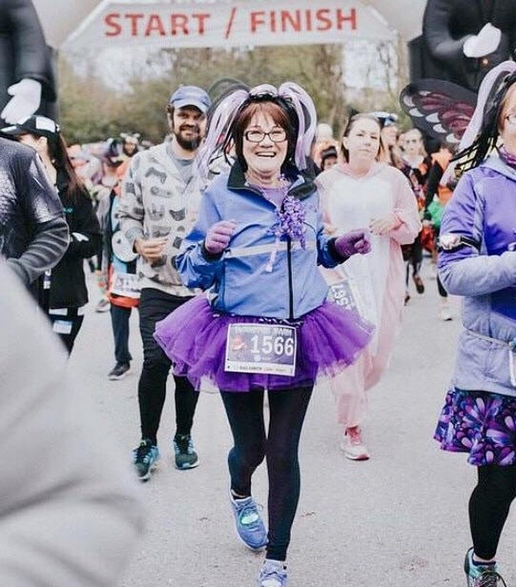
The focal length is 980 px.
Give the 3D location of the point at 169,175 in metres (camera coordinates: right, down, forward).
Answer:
(-0.42, -0.55, 4.55)

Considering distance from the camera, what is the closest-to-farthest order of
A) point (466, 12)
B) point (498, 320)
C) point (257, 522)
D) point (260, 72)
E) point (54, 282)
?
point (498, 320) < point (257, 522) < point (54, 282) < point (466, 12) < point (260, 72)

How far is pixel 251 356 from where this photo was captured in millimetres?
3289

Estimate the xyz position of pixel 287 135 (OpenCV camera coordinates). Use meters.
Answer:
(0.10, -0.55, 3.42)

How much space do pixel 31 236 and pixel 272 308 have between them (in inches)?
39.8

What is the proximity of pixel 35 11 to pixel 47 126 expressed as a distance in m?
2.37

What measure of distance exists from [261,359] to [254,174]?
2.14 ft

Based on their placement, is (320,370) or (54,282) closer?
(320,370)

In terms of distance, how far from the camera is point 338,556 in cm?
366

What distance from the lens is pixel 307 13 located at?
9070 millimetres

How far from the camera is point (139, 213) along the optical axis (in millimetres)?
4652

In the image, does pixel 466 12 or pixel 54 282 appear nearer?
pixel 54 282

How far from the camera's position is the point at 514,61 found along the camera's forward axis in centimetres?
357

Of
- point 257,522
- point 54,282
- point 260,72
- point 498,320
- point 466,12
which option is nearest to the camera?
point 498,320

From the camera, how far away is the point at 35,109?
613 centimetres

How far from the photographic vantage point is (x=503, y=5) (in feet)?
24.3

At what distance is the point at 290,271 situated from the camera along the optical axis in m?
3.29

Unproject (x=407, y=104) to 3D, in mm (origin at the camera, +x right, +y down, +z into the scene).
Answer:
(619, -783, 4047)

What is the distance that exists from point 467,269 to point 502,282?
11 cm

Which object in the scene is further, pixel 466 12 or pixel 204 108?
pixel 466 12

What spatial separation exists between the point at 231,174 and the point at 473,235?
912 millimetres

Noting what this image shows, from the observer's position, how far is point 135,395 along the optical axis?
20.7 ft

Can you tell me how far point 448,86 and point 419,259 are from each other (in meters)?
6.84
